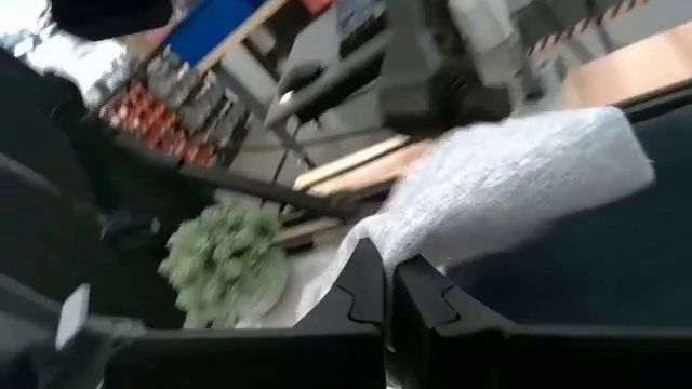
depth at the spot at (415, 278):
8 cm
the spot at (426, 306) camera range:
7 cm
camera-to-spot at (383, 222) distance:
10 cm
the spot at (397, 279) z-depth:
8 cm
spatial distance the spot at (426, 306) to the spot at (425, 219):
3 cm
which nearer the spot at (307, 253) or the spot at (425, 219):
the spot at (425, 219)
